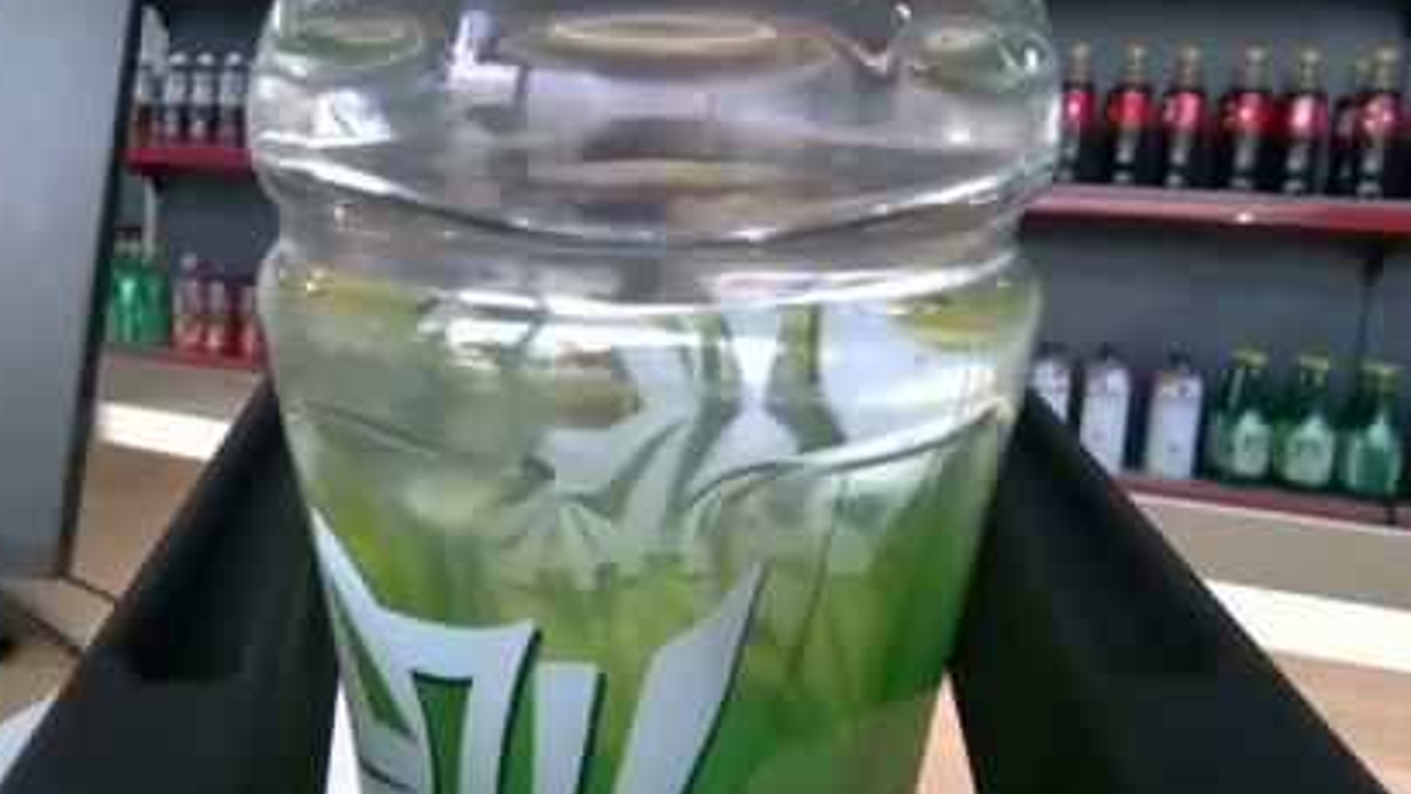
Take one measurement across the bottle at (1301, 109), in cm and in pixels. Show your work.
Physical size ≈ 19.2 cm
Edges: (1298, 195), (1304, 54)
Apparent size = √((1304 − 1298)² + (195 − 54)²) = 141 px
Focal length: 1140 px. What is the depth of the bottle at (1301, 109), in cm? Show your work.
Depth = focal length × physical size ÷ apparent size = 1140 × 19.2 ÷ 141 = 155.2 cm
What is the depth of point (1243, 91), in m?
1.512
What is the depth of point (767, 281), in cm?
7.9
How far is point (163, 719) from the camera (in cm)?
7.7
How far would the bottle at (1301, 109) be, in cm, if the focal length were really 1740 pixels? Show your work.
Depth = focal length × physical size ÷ apparent size = 1740 × 19.2 ÷ 141 = 236.9 cm
